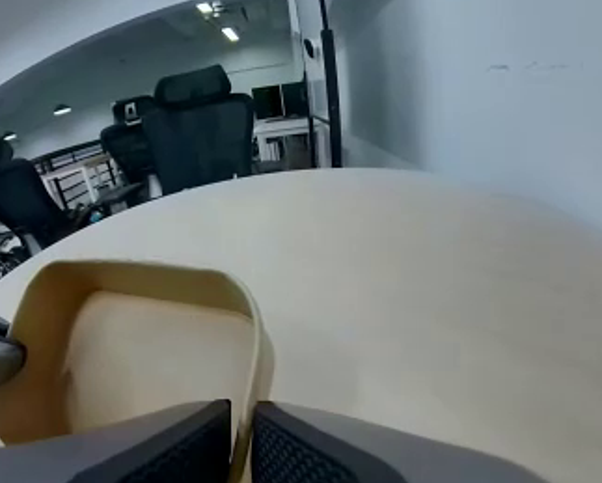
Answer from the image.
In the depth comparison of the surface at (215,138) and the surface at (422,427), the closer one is the surface at (422,427).
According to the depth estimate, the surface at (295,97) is 3688 mm from the camera.
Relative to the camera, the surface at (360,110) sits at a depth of 1762 mm.
